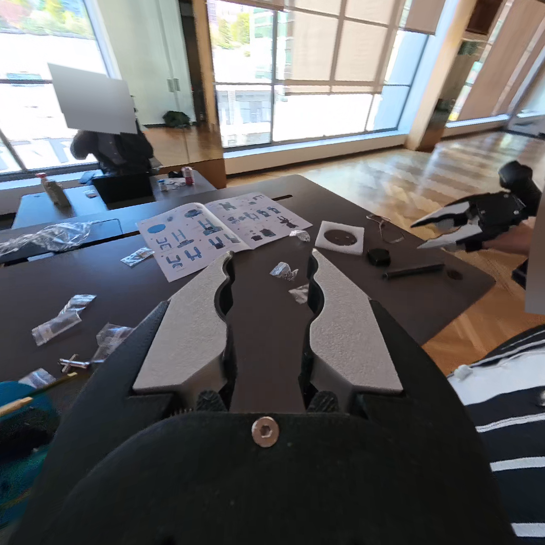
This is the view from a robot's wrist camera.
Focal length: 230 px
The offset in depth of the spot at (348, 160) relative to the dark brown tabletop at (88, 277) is 4.22 m.
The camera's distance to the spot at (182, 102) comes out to 2.50 m.
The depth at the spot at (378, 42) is 3.96 m.
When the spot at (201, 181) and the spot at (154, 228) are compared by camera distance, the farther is the spot at (201, 181).
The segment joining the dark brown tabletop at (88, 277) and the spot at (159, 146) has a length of 2.79 m.
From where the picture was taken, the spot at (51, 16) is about 2.13 m away.
